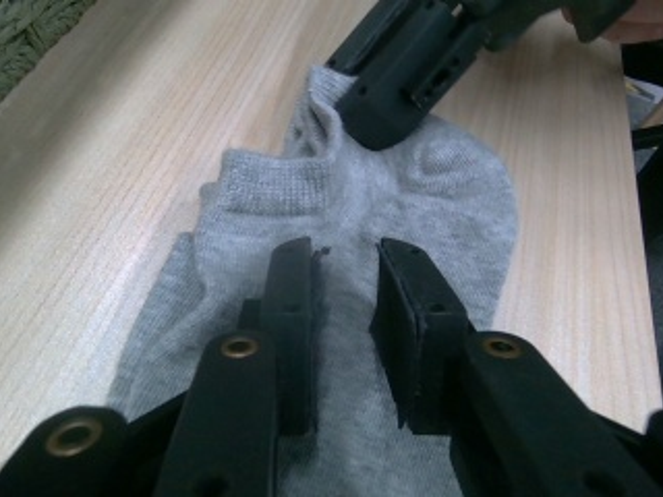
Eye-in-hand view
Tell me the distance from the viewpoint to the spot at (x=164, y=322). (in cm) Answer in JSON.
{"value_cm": 8.8}
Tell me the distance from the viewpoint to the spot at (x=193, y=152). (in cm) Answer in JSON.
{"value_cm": 12.7}
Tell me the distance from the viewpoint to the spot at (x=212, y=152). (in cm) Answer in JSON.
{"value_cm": 12.9}
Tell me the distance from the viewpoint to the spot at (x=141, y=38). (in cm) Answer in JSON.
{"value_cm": 14.3}
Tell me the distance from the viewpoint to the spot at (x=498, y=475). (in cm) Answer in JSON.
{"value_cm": 5.9}
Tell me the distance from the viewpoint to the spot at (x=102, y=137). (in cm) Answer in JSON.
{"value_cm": 12.2}
